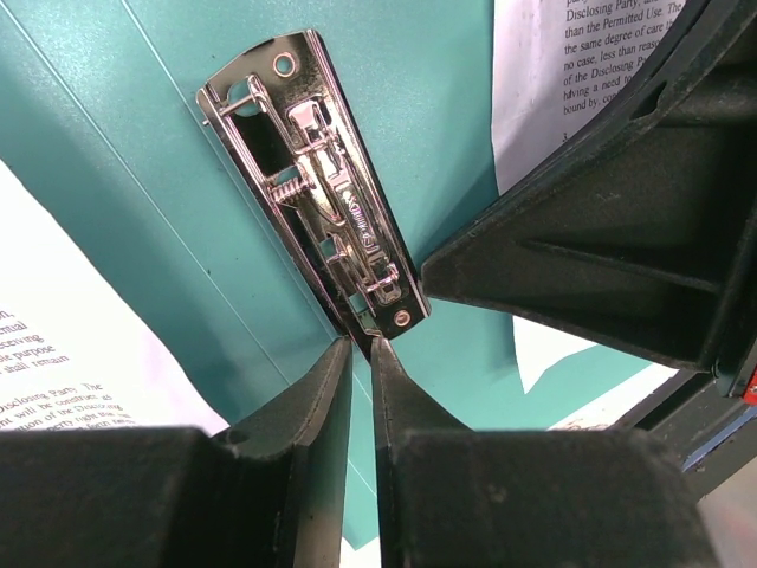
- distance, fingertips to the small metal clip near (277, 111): 7.5 cm.
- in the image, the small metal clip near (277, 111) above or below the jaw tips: Above.
